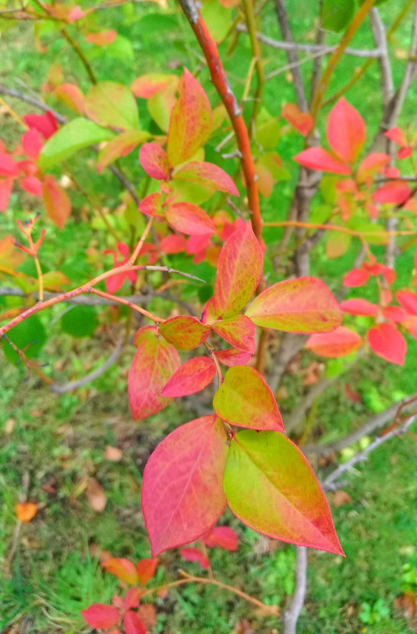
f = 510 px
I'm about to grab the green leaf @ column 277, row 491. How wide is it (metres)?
0.031 m wide.
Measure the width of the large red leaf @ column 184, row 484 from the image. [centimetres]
It measures about 3.1 cm.
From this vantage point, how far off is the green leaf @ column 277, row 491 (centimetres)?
Close to 18.2 cm.
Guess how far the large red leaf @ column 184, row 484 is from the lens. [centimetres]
Maybe 18.6 cm.
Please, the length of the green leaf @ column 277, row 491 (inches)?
That's around 2.2 in.
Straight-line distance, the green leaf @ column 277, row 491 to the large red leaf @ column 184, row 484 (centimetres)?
About 3.4 cm.
